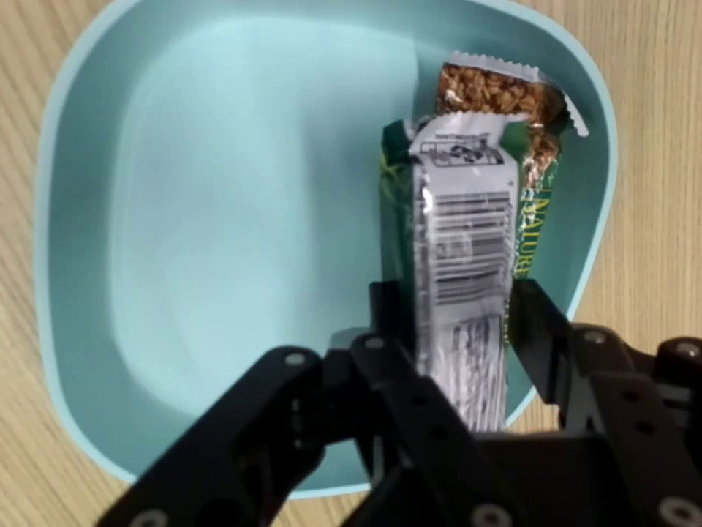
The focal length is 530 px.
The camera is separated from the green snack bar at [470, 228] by 15 cm.
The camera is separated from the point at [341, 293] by 21 cm.
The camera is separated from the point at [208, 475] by 8 cm.
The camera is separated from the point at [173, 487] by 8 cm.
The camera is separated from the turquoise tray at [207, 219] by 18 cm.
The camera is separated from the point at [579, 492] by 8 cm.
